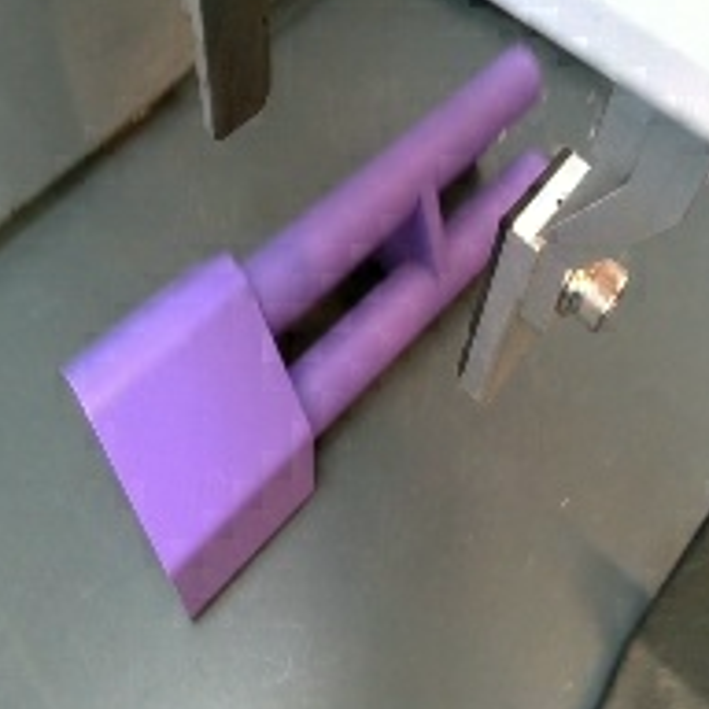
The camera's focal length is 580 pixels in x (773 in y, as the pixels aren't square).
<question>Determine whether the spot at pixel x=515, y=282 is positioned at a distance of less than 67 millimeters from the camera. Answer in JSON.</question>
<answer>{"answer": false}</answer>
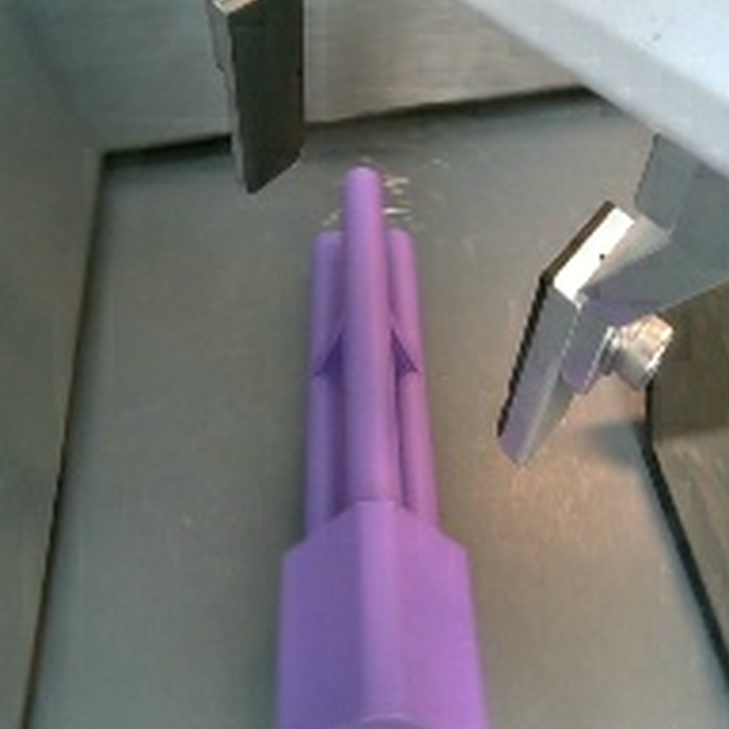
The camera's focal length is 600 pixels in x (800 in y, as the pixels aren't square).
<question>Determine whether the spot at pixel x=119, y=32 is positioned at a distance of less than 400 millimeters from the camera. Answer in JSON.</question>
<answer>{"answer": true}</answer>
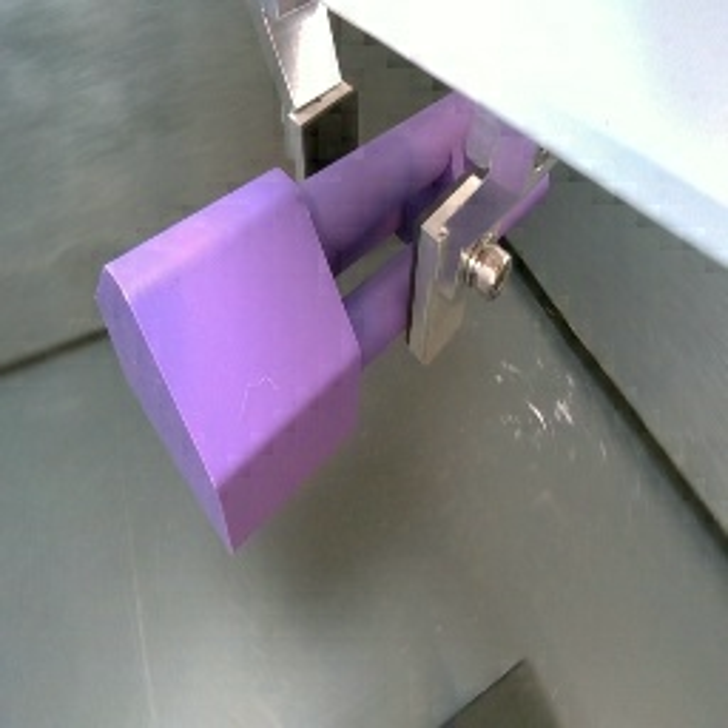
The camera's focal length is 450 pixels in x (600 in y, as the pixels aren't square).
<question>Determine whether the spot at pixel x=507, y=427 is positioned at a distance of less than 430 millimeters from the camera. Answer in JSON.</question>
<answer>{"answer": true}</answer>
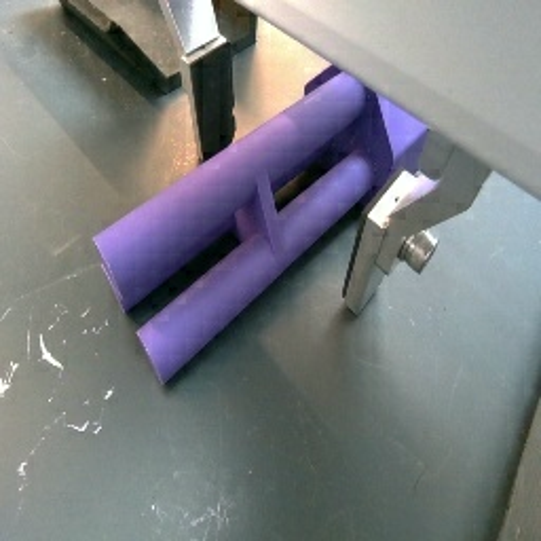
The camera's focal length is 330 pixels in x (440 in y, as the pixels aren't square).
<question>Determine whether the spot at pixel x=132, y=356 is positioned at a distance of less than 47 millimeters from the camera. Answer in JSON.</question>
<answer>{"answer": false}</answer>
